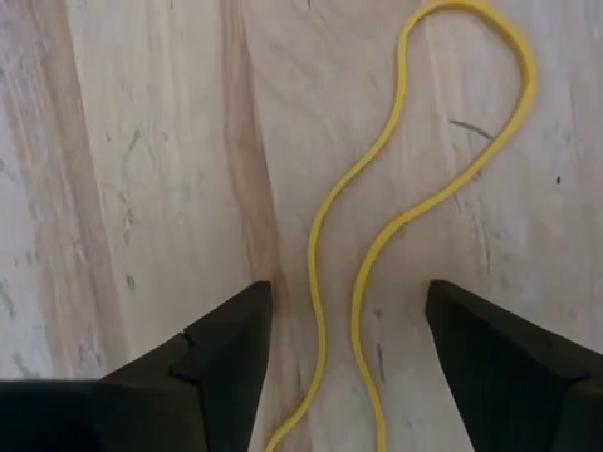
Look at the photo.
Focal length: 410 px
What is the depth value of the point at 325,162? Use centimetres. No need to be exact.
The point at 325,162 sits about 10 centimetres away.
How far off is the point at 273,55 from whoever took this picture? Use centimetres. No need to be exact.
It's roughly 10 centimetres from the lens.
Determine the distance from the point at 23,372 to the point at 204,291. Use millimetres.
They're about 54 millimetres apart.
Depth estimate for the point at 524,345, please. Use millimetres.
67 millimetres or so.
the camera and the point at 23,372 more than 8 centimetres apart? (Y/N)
Y
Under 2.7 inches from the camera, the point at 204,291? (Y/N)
N
